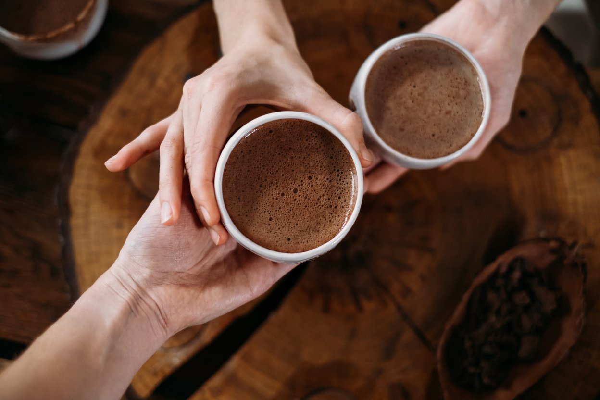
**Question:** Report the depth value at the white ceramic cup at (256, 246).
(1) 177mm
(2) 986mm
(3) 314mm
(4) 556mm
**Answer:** (3)

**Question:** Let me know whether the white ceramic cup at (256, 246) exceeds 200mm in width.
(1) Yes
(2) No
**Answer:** (2)

